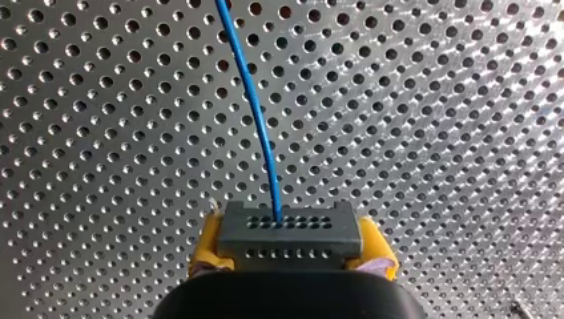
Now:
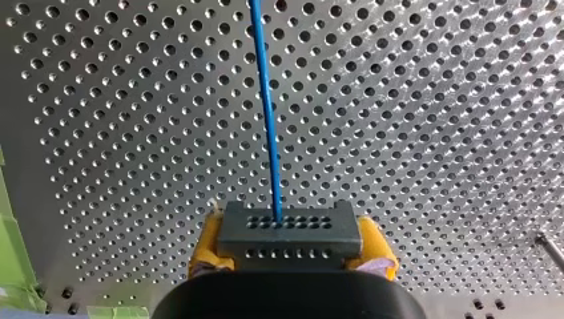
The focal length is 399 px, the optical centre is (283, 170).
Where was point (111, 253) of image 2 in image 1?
out of view
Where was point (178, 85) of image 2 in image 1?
[147, 168]
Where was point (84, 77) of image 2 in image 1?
[51, 162]
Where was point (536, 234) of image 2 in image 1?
[511, 303]
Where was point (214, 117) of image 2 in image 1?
[184, 198]
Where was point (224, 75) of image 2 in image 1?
[193, 157]
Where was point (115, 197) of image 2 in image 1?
[80, 277]
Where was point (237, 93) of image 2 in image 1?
[207, 174]
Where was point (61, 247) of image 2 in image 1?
out of view
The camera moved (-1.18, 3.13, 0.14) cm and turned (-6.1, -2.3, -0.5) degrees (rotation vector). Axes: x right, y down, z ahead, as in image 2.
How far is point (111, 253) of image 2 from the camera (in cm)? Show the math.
In image 1: out of view, so can't triangulate
Estimated depth ~ 43.1 cm
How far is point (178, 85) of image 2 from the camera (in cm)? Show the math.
In image 1: (147, 168)
Lens distortion: small
Without the rotation = (147, 168) rotated by (6.1, 2.3, 0.5) degrees = (164, 125)
Parallax in y = 125 - 85 = 40 px
Pixels from centre = 125 - 170 = -45 px
Depth = (focal length * move down - pixels from centre * move ahead) / parallax = (399 * 3.13 - (-45) * 0.14) / 40 = (1248.87 - (-6.3)) / 40 = 1255.17 / 40 = 31.4 cm
